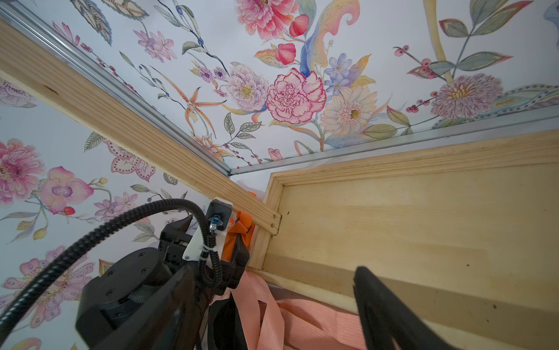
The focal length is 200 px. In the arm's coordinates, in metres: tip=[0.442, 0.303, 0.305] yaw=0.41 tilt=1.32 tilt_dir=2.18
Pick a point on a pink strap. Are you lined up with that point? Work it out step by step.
Pink strap: at (301, 325)
Spot straight below the gripper: (405, 342)
Error right in the picture ≈ -0.144 m
Error up in the picture ≈ 0.028 m
Picture right, in the arm's axes = (cos(yaw), sin(yaw)) = (cos(0.41), sin(0.41)) = (0.917, 0.399)
Picture up, in the arm's axes = (-sin(yaw), cos(yaw)) = (-0.399, 0.917)
Move = error right * picture right + error up * picture up = -0.144 * (0.917, 0.399) + 0.028 * (-0.399, 0.917) = (-0.143, -0.032) m
Goal = tip + move = (0.442, 0.303) + (-0.143, -0.032) = (0.299, 0.271) m
Length of the move = sqrt((-0.143)^2 + (-0.032)^2) = 0.147 m
Lined up (within 0.02 m)? 0.147 >= 0.02, so no
